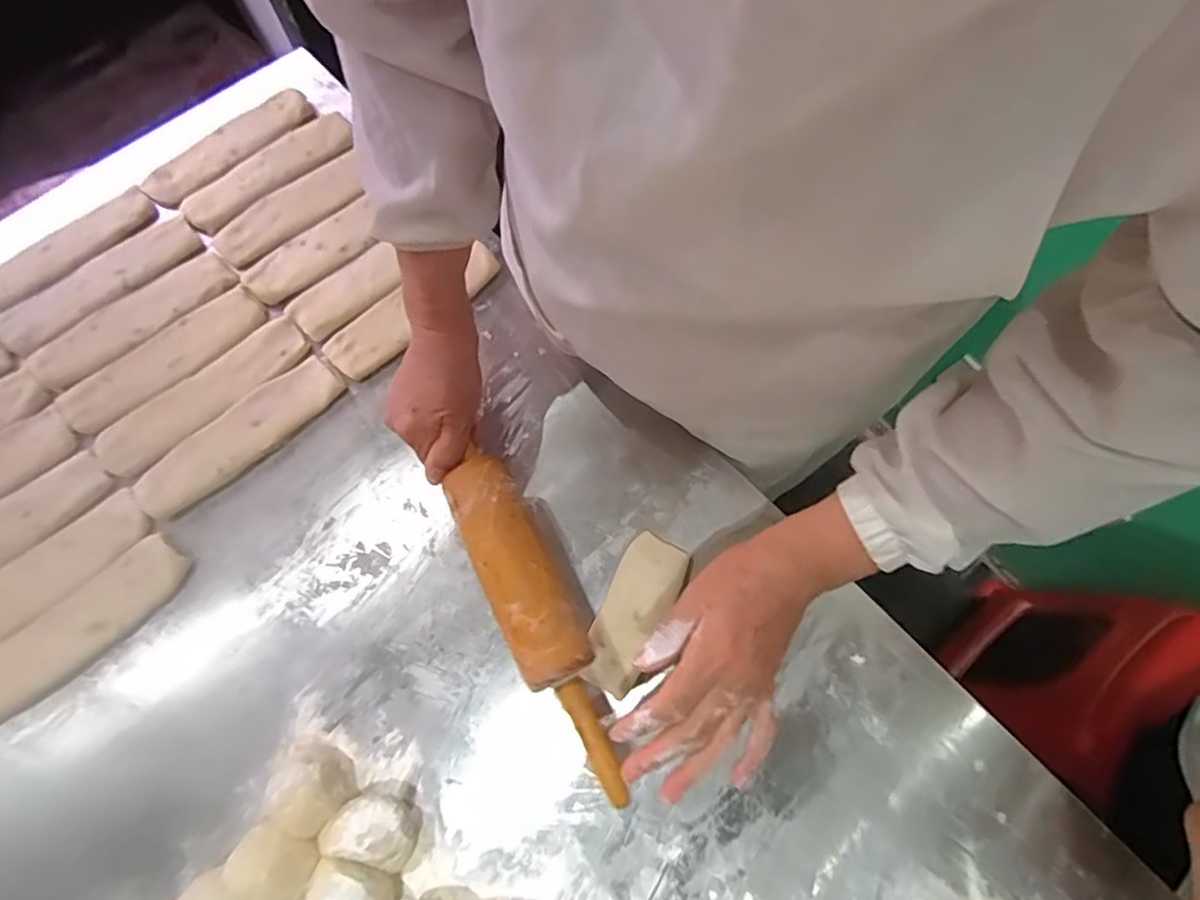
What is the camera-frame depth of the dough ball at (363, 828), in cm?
43.8
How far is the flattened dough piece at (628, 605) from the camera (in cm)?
49.9
